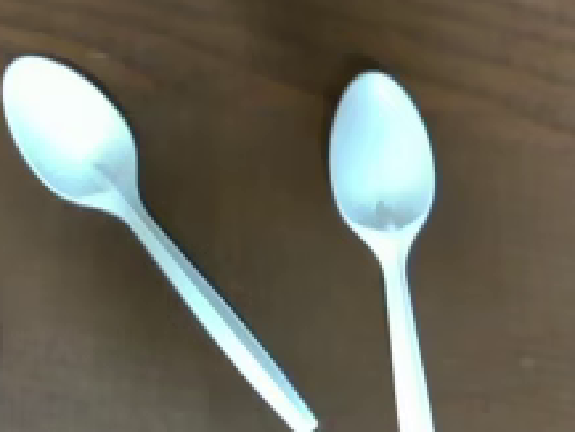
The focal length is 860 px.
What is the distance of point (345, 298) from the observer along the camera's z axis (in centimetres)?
31.6

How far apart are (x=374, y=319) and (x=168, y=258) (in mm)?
78

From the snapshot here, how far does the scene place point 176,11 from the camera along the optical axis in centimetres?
33.9

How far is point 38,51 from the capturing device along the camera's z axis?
32.9cm

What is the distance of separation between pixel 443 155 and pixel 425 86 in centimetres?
2.8

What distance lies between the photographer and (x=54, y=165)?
306mm

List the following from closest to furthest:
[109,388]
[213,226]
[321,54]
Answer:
1. [109,388]
2. [213,226]
3. [321,54]

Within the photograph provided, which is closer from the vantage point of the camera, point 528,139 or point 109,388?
point 109,388

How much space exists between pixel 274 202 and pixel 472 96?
87 millimetres

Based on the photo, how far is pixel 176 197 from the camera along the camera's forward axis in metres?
0.32

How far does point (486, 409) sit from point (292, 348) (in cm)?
7.1

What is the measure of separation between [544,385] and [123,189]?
6.54 inches

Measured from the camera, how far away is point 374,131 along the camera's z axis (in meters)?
0.32

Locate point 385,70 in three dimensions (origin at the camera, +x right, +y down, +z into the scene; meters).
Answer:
(0.036, -0.055, 0.342)

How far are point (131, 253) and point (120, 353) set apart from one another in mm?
37

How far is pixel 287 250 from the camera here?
31.8cm

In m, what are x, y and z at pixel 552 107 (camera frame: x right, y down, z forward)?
(0.098, -0.040, 0.346)

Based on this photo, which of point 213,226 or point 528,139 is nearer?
point 213,226

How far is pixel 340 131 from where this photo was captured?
32.2cm

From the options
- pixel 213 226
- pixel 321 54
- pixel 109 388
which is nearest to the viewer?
pixel 109 388

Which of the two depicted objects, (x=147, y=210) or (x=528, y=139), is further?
(x=528, y=139)

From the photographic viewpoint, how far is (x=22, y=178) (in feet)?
1.03

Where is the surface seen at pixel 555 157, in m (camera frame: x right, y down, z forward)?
(0.098, -0.021, 0.340)
